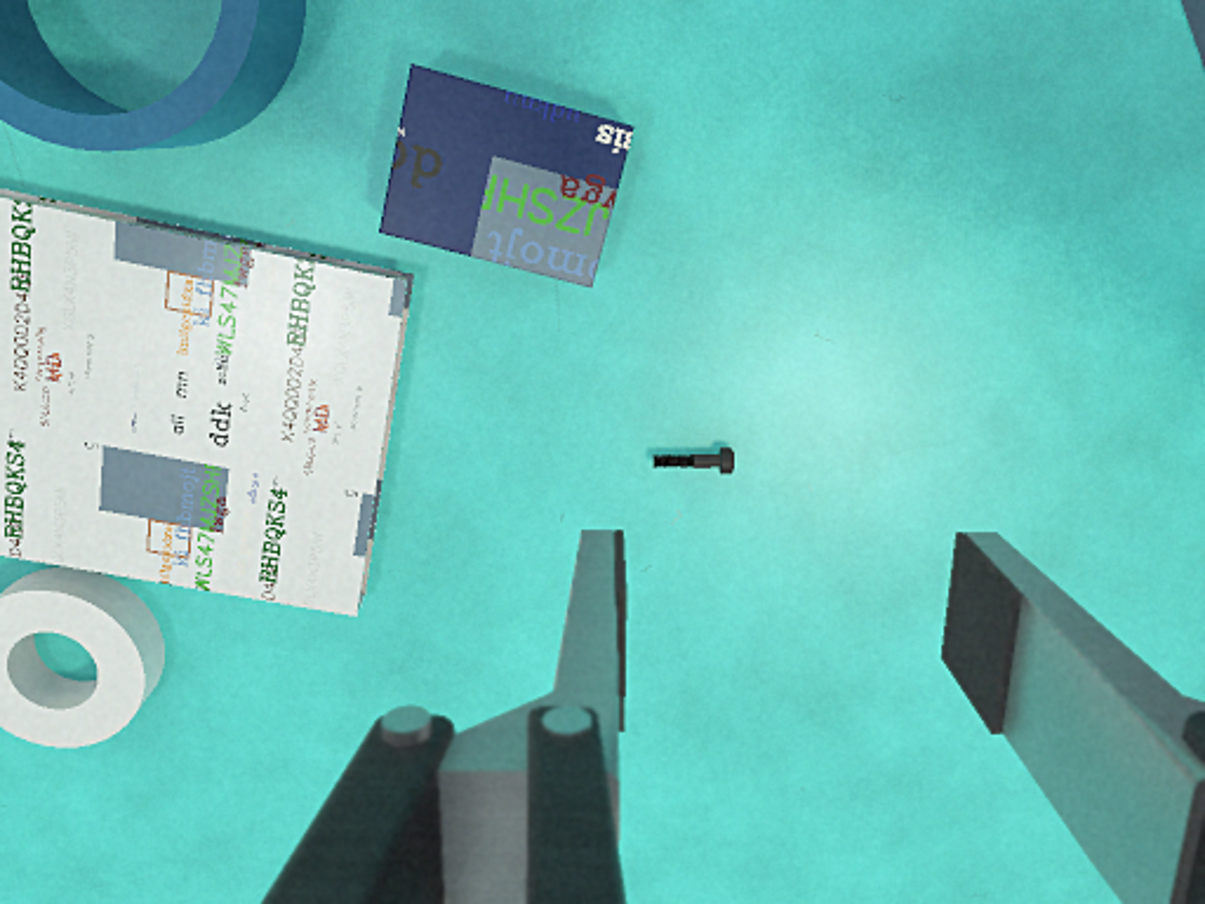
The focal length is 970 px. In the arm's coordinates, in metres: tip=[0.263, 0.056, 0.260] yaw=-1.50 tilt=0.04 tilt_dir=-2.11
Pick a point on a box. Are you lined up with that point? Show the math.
Box: pixel (504, 177)
Going straight down, the gripper lands at: (663, 332)
Gap right in the image ≈ -0.052 m
Gap up in the image ≈ 0.053 m
Image right, in the arm's axes = (cos(yaw), sin(yaw)) = (cos(-1.50), sin(-1.50)) = (0.071, -0.997)
Image up, in the arm's axes = (-sin(yaw), cos(yaw)) = (0.997, 0.071)
Move = gap right × image right + gap up × image up = -0.052 × (0.071, -0.997) + 0.053 × (0.997, 0.071) = (0.049, 0.056) m
Goal = tip + move = (0.263, 0.056) + (0.049, 0.056) = (0.312, 0.112) m
Length of the move = √(0.049² + 0.056²) = 0.074 m
Lined up (within 0.02 m)? 0.074 ≥ 0.02, so no
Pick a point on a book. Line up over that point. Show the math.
Book: pixel (194, 403)
Going straight down, the gripper lands at: (663, 332)
Gap right in the image ≈ -0.158 m
Gap up in the image ≈ -0.021 m
Image right, in the arm's axes = (cos(yaw), sin(yaw)) = (cos(-1.50), sin(-1.50)) = (0.071, -0.997)
Image up, in the arm's axes = (-sin(yaw), cos(yaw)) = (0.997, 0.071)
Move = gap right × image right + gap up × image up = -0.158 × (0.071, -0.997) + (-0.021) × (0.997, 0.071) = (-0.032, 0.156) m
Goal = tip + move = (0.263, 0.056) + (-0.032, 0.156) = (0.231, 0.212) m
Length of the move = √((-0.032)² + 0.156²) = 0.159 m
Lined up before moving (within 0.02 m)? 0.159 ≥ 0.02, so no
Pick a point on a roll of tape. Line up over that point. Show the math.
Roll of tape: pixel (102, 632)
Going straight down, the gripper lands at: (663, 332)
Gap right in the image ≈ -0.199 m
Gap up in the image ≈ -0.104 m
Image right, in the arm's axes = (cos(yaw), sin(yaw)) = (cos(-1.50), sin(-1.50)) = (0.071, -0.997)
Image up, in the arm's axes = (-sin(yaw), cos(yaw)) = (0.997, 0.071)
Move = gap right × image right + gap up × image up = -0.199 × (0.071, -0.997) + (-0.104) × (0.997, 0.071) = (-0.118, 0.191) m
Goal = tip + move = (0.263, 0.056) + (-0.118, 0.191) = (0.145, 0.247) m
Length of the move = √((-0.118)² + 0.191²) = 0.225 m
Lined up before moving (within 0.02 m)? 0.225 ≥ 0.02, so no
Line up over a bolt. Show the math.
Bolt: pixel (697, 460)
Going straight down, the gripper lands at: (663, 332)
Gap right in the image ≈ 0.013 m
Gap up in the image ≈ -0.045 m
Image right, in the arm's axes = (cos(yaw), sin(yaw)) = (cos(-1.50), sin(-1.50)) = (0.071, -0.997)
Image up, in the arm's axes = (-sin(yaw), cos(yaw)) = (0.997, 0.071)
Move = gap right × image right + gap up × image up = 0.013 × (0.071, -0.997) + (-0.045) × (0.997, 0.071) = (-0.044, -0.016) m
Goal = tip + move = (0.263, 0.056) + (-0.044, -0.016) = (0.219, 0.040) m
Length of the move = √((-0.044)² + (-0.016)²) = 0.047 m
Lined up before moving (within 0.02 m)? 0.047 ≥ 0.02, so no
